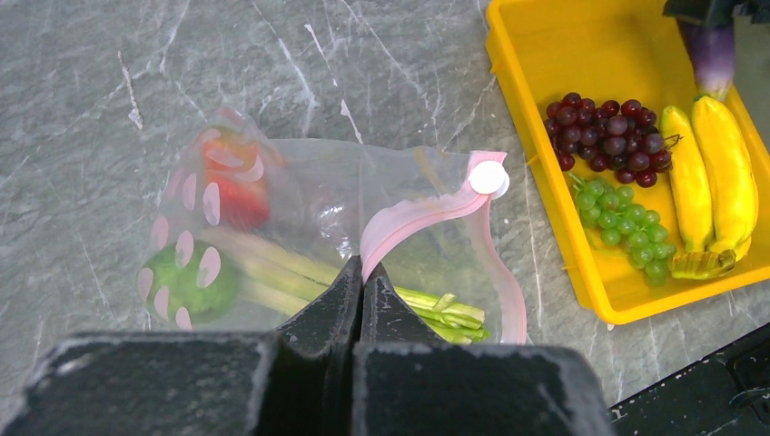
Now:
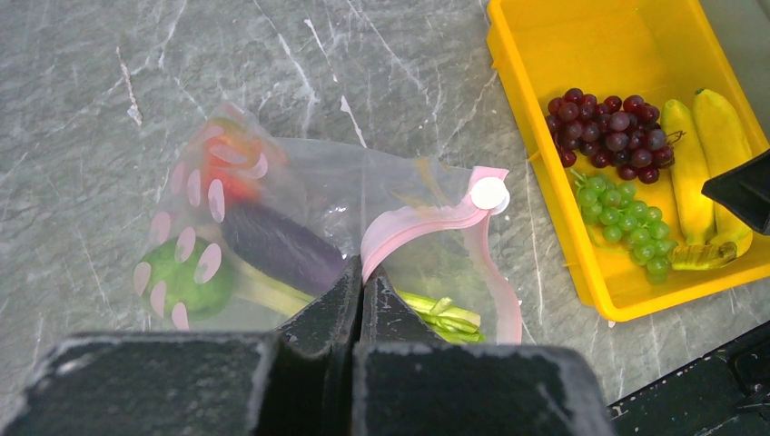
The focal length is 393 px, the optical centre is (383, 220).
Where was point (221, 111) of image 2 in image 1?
[219, 114]
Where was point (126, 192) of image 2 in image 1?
[127, 195]
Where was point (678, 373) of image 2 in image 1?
[677, 376]
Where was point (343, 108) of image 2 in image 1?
[343, 112]
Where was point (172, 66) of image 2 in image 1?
[173, 71]
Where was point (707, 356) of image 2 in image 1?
[706, 359]
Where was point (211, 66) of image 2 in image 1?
[211, 71]
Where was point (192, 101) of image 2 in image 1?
[193, 105]
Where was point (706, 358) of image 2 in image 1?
[705, 361]
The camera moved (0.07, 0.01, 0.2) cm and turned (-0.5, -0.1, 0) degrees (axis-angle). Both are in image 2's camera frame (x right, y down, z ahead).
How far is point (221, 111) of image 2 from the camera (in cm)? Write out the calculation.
Same point in image 1: (219, 114)
Lens distortion: small
Without the rotation = (219, 114) rotated by (0.5, 0.1, 0) degrees = (219, 110)
Disparity in x = 219 - 221 = -2 px, too small to triangulate
Depth by eye ≈ 44.4 cm
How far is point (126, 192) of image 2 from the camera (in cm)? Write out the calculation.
Same point in image 1: (127, 195)
Lens distortion: small
Without the rotation = (127, 195) rotated by (0.5, 0.1, 0) degrees = (128, 192)
Disparity in x = 128 - 126 = 2 px, too small to triangulate
Depth by eye ≈ 42.0 cm
